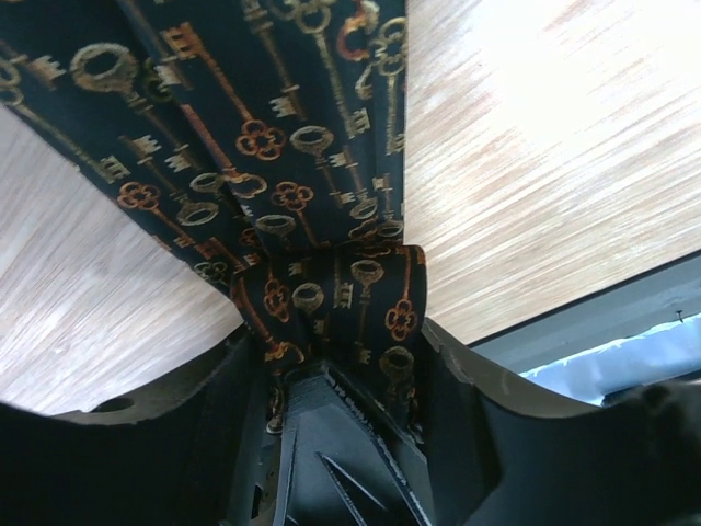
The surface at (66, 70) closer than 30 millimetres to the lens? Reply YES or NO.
NO
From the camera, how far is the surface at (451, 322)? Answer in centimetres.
Approx. 23.9 centimetres
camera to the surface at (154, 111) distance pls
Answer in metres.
Approx. 0.078 metres
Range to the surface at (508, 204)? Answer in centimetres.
Approx. 14.3 centimetres
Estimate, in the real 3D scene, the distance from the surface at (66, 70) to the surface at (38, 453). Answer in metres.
Approx. 0.060 metres
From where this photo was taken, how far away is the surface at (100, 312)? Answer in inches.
Approx. 6.1 inches
